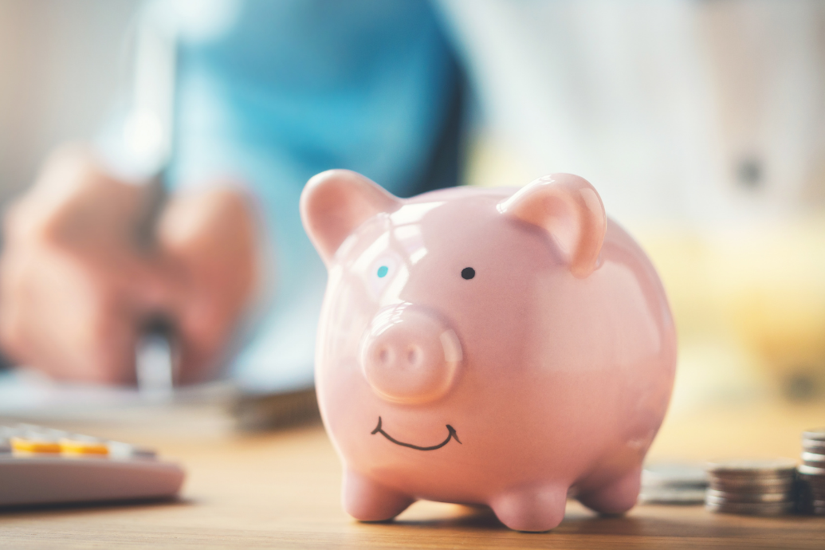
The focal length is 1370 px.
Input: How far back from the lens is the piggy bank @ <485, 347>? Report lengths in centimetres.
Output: Around 33.0 cm.
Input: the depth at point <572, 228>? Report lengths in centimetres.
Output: Around 33.8 cm.
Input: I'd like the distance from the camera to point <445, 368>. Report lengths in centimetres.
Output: Around 32.8 cm.
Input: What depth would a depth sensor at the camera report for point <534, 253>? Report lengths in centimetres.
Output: Around 34.0 cm.
